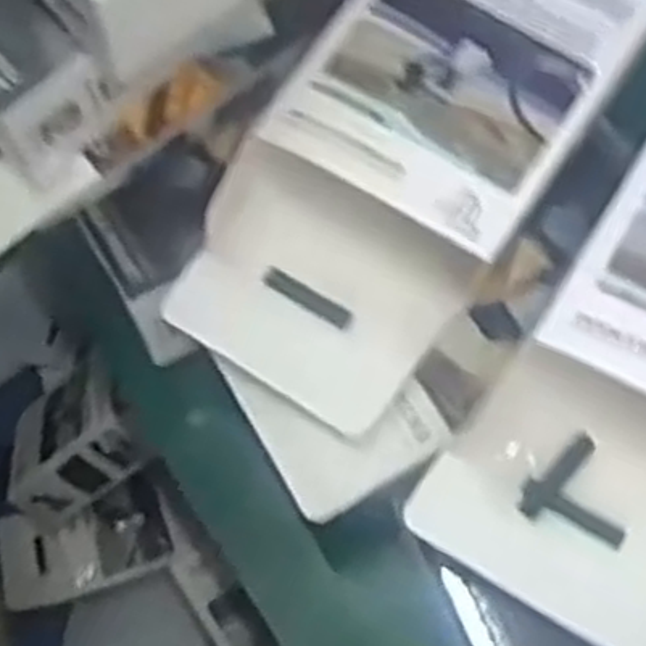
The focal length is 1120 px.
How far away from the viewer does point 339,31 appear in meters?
0.556

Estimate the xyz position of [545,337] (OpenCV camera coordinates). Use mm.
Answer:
(96, 6, 478)

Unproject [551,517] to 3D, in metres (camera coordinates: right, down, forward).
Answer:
(0.105, 0.089, 0.505)

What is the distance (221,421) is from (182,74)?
0.640ft

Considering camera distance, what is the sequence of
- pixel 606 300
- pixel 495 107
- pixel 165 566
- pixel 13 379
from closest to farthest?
pixel 606 300 < pixel 495 107 < pixel 165 566 < pixel 13 379

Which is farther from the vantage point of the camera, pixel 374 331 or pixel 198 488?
pixel 198 488

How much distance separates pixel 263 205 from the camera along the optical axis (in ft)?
1.847

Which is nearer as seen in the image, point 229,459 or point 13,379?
point 229,459

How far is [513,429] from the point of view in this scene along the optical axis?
52.0cm

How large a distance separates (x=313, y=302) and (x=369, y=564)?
0.492ft

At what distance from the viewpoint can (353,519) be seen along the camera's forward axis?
23.51 inches

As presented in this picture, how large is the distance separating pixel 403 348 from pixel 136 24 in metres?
0.194

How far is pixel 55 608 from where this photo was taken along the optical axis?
52.03 inches

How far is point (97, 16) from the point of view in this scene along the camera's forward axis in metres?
0.444

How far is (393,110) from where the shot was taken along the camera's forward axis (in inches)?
20.87

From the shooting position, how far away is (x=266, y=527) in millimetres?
637

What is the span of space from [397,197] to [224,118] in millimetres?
127

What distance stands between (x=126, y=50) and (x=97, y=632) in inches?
37.44

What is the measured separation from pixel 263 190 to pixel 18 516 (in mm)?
880

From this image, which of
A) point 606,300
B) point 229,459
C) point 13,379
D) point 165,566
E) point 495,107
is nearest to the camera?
point 606,300

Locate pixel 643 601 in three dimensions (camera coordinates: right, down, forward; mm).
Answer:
(141, 123, 482)

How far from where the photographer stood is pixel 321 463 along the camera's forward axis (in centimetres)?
54.9

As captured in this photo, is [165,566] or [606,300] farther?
[165,566]
